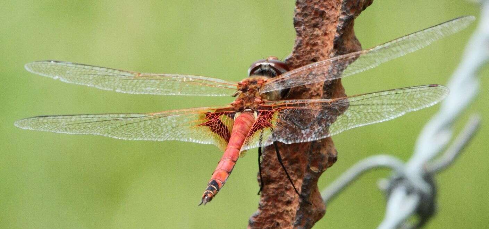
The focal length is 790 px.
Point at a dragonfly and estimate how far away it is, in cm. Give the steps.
Position in the image: (247, 105)
Opposite edges: (18, 122), (446, 88)
Span in pixels = √((446 − 18)² + (122 − 88)²) = 429 px
Actual span ≈ 7.0 cm
Distance = focal length × actual span ÷ span in pixels = 790 × 7.0 ÷ 429 = 12.9 cm
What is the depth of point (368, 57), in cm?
11.9
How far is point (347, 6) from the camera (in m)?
0.108
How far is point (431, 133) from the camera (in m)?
0.142
